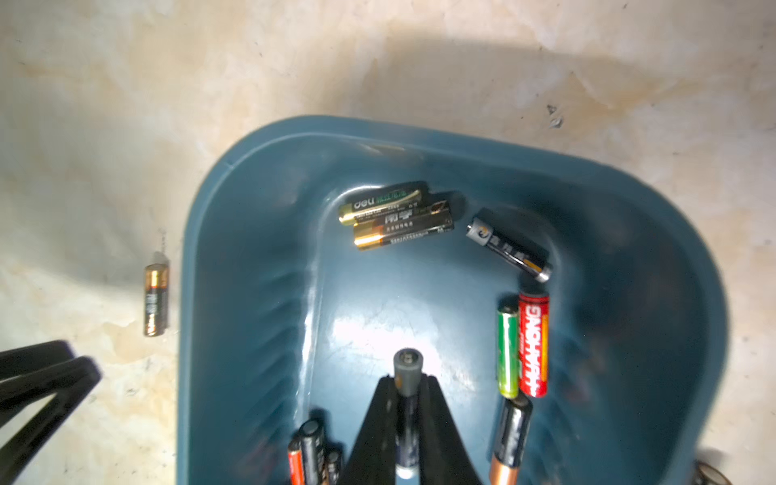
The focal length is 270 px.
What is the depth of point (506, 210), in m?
0.130
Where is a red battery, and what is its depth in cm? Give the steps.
Pixel: (533, 344)
Endpoints: (533, 294), (533, 397)
Apparent size = 397 - 294 = 103 px
Physical size: about 5.0 cm
Distance from the camera = focal length * physical size / apparent size = 270 * 5.0 / 103 = 13.1 cm
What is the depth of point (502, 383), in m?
0.139
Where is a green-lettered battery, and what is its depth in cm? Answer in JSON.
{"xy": [384, 202], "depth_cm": 13.1}
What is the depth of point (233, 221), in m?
0.094
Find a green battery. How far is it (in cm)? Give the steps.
Pixel: (508, 350)
Endpoints: (508, 303), (508, 398)
Apparent size = 398 - 303 = 95 px
Physical size: about 4.6 cm
Distance from the camera = focal length * physical size / apparent size = 270 * 4.6 / 95 = 13.1 cm
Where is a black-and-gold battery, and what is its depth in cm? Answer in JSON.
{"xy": [403, 228], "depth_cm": 12.9}
